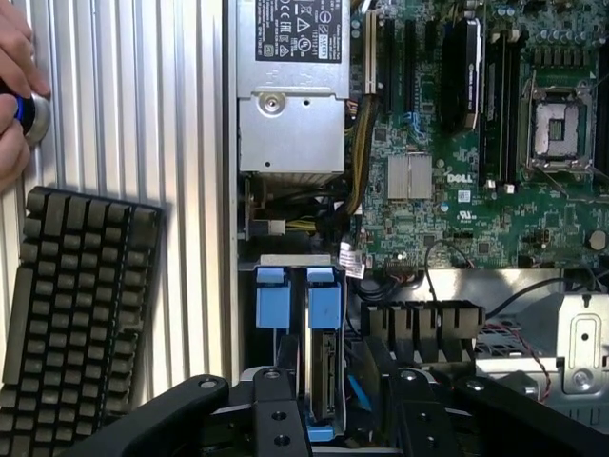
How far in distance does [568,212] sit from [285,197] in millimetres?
308

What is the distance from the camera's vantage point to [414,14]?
367mm

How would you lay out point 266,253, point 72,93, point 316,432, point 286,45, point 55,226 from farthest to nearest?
1. point 72,93
2. point 55,226
3. point 266,253
4. point 316,432
5. point 286,45

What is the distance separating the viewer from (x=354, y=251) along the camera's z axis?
31.9cm

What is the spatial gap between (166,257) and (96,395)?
14.8 centimetres

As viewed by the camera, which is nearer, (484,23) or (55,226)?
(484,23)

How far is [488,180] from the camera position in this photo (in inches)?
14.31

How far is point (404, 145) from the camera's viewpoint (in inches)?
14.77

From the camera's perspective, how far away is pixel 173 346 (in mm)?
398

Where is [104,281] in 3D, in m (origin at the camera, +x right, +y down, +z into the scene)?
(-0.192, 0.047, 0.358)

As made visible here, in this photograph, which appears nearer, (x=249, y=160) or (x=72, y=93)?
(x=249, y=160)

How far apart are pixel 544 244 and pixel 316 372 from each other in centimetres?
28.6

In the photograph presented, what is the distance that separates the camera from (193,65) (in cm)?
38.1

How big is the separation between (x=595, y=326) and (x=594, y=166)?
17.5 cm

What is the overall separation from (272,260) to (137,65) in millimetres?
278

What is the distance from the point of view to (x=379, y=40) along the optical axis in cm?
36.1

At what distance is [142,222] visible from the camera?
1.169ft

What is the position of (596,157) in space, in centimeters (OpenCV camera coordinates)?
(30.3, -7.8, 38.4)

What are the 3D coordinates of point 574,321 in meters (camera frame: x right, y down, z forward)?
(0.226, 0.074, 0.310)

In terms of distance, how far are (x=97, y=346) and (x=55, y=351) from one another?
42mm

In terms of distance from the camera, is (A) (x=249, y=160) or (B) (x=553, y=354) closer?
(A) (x=249, y=160)

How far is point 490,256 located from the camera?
0.388 meters

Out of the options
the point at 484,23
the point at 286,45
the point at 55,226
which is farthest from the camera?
the point at 55,226
